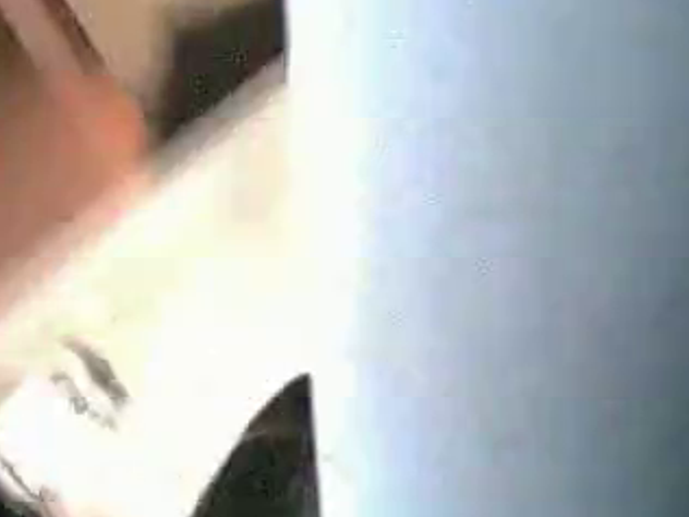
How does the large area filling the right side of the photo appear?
Plain, blurry and pale bluish-grey.
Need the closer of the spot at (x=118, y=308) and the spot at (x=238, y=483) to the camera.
spot at (x=238, y=483)
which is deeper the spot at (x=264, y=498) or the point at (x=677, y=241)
spot at (x=264, y=498)
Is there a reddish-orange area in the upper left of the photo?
Yes, there is.
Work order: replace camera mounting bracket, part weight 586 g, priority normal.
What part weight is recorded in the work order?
The recorded part weight is 586 g.
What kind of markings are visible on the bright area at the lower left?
Dark, blurry streaks.
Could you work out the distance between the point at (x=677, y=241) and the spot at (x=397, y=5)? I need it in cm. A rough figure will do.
2
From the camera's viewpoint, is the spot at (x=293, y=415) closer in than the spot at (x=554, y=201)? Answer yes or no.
no
